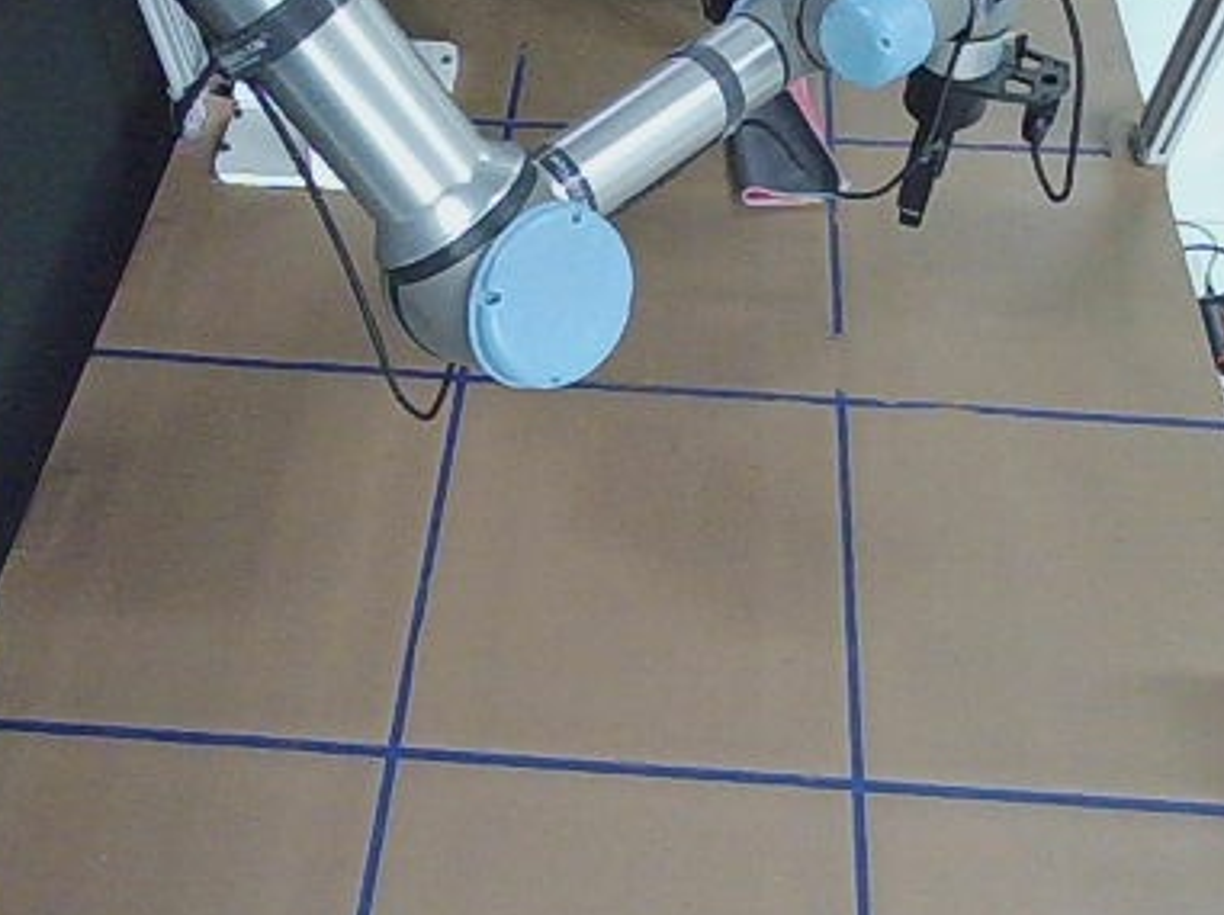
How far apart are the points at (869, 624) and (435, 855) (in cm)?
43.3
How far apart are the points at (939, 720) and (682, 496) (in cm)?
31.7
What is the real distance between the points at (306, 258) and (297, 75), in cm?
72.4
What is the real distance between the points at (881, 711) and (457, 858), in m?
0.39
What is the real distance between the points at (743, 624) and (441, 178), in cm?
55.9
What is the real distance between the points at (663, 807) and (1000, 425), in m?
0.53
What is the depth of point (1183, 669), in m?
1.07
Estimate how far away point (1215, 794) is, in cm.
100.4
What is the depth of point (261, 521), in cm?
115.6
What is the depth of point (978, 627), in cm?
109.2
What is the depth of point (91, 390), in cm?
124.1
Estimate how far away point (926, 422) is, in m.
1.22
